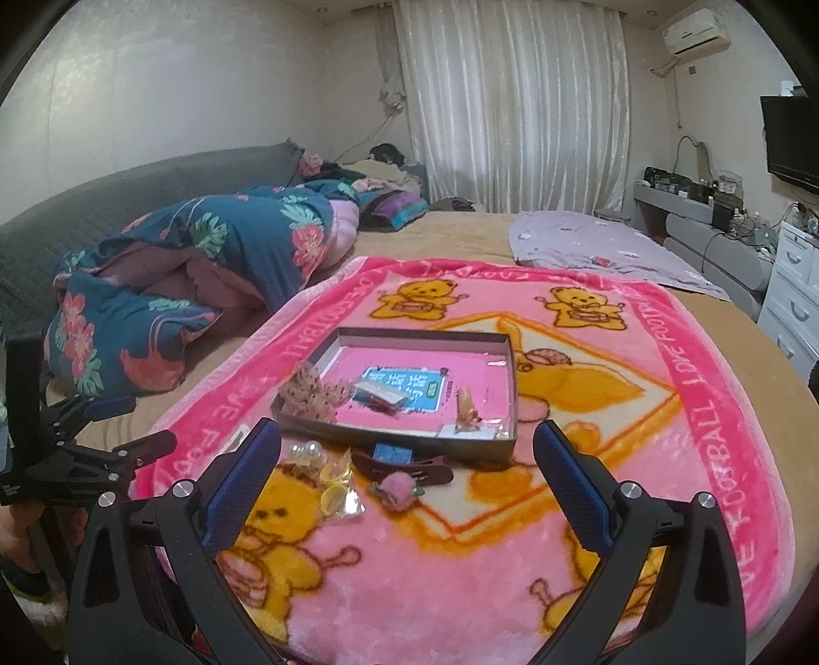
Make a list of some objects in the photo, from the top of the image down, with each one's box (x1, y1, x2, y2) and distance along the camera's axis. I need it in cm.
pink bear blanket: [133, 258, 794, 665]; 21.5 cm
shallow open box: [272, 328, 517, 463]; 49.2 cm
blue card: [363, 367, 444, 412]; 44.3 cm
pearl hair accessory: [282, 440, 328, 476]; 31.6 cm
blue card: [372, 443, 413, 464]; 32.1 cm
small clear plastic bag: [319, 449, 365, 519]; 27.8 cm
pink plush hair tie: [370, 472, 424, 512]; 26.8 cm

